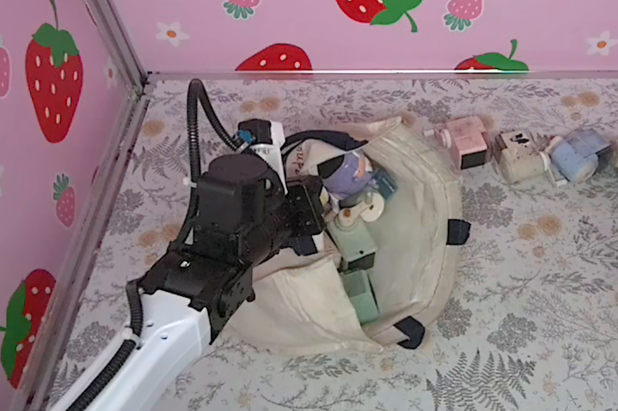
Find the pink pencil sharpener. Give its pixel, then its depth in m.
(468, 133), 1.076 m
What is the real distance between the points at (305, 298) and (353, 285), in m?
0.129
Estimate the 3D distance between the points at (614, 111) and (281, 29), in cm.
64.8
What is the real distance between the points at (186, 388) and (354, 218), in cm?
32.6
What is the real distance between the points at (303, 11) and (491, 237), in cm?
53.6
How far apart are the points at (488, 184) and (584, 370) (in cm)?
33.5
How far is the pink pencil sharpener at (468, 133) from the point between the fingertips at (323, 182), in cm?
34.0
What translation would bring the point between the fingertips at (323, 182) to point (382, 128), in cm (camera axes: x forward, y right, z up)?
5.5, 7.5, 7.2
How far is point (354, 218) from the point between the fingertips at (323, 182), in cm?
13.9
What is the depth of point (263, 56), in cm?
124.4
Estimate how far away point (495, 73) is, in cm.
127.0
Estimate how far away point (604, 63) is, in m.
1.256
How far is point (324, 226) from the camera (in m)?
0.725
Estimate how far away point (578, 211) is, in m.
1.040
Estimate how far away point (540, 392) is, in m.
0.857
